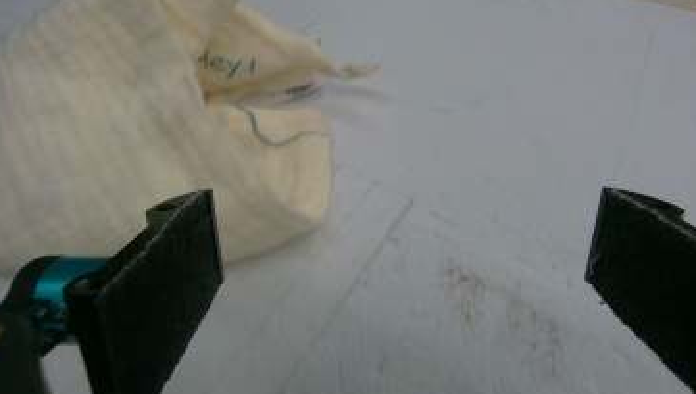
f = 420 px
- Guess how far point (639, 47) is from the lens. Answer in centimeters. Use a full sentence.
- From the lens, point (639, 47) is about 26.1 centimeters away.
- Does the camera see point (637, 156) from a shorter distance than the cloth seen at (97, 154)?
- no
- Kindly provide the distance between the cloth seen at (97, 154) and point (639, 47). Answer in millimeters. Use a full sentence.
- The straight-line distance between the cloth seen at (97, 154) and point (639, 47) is 311 millimeters.
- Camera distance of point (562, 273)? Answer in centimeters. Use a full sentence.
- From the lens, point (562, 273) is about 16.2 centimeters away.
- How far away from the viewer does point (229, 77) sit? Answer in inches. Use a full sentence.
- The range from the camera to point (229, 77) is 8.3 inches.
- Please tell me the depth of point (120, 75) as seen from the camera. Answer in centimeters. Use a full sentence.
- The range from the camera to point (120, 75) is 16.9 centimeters.
